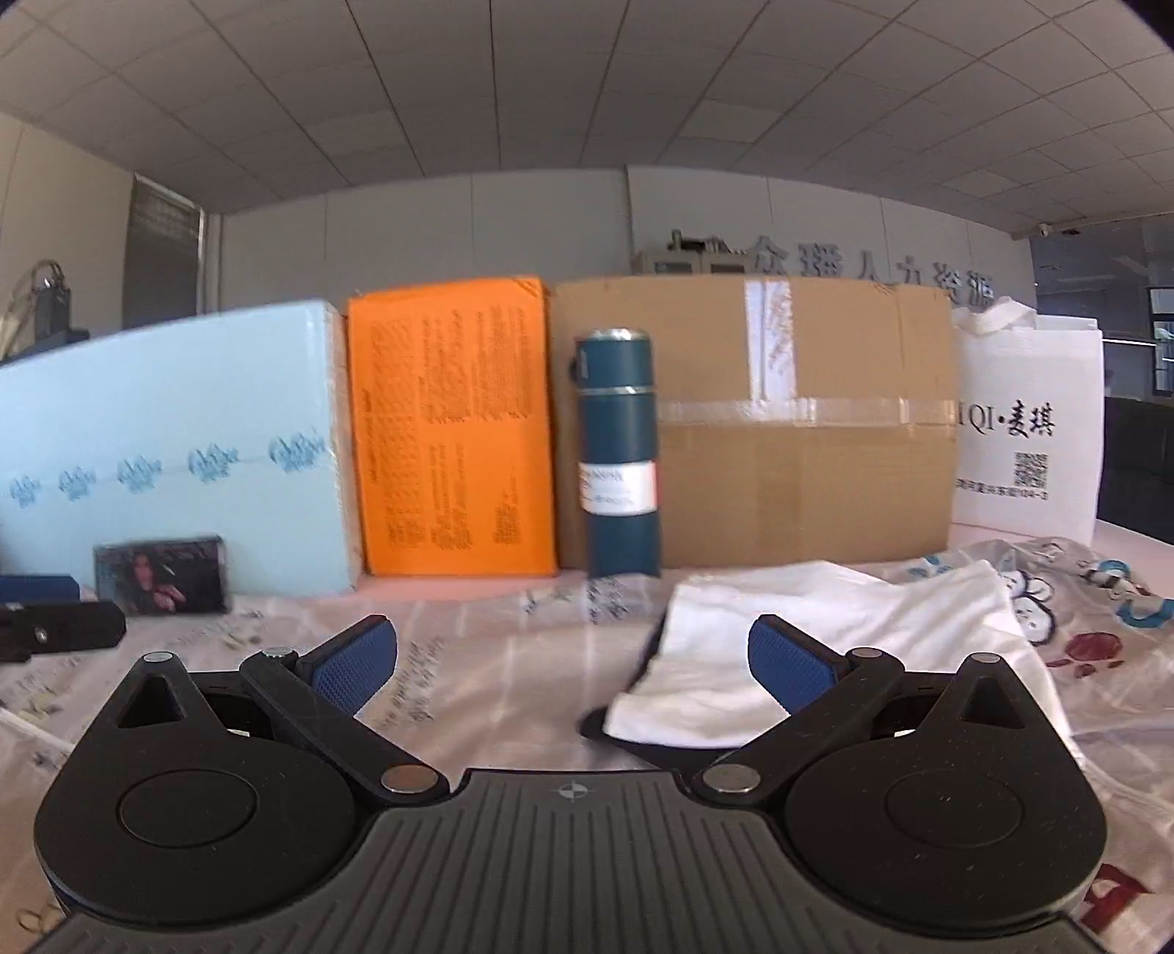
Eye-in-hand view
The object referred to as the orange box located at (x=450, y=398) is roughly 28.4 cm long.
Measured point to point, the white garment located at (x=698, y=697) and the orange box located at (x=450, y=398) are 35.8 cm apart.
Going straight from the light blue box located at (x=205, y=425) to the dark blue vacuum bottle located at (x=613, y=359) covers 37.3 cm.
